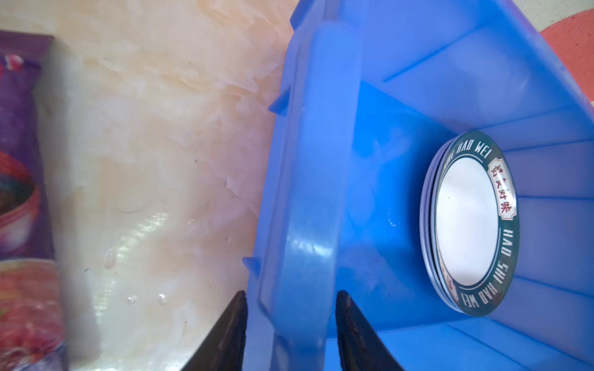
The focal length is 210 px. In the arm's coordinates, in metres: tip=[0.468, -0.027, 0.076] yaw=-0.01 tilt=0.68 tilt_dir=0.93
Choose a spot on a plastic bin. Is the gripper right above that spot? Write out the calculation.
Plastic bin: at (403, 74)
Going straight down, the gripper lands at: (290, 301)
Offset right in the picture ≈ 0.118 m
Offset up in the picture ≈ 0.141 m
Picture right, in the arm's axes = (cos(yaw), sin(yaw)) = (cos(-0.01), sin(-0.01)) = (1.000, -0.010)
Picture up, in the arm's axes = (-sin(yaw), cos(yaw)) = (0.010, 1.000)
Move = offset right × picture right + offset up × picture up = 0.118 × (1.000, -0.010) + 0.141 × (0.010, 1.000) = (0.119, 0.140) m
New position = tip + move = (0.468, -0.027) + (0.119, 0.140) = (0.587, 0.113) m
Distance to move = √(0.119² + 0.140²) = 0.184 m
Lined up (within 0.02 m)? 0.184 ≥ 0.02, so no
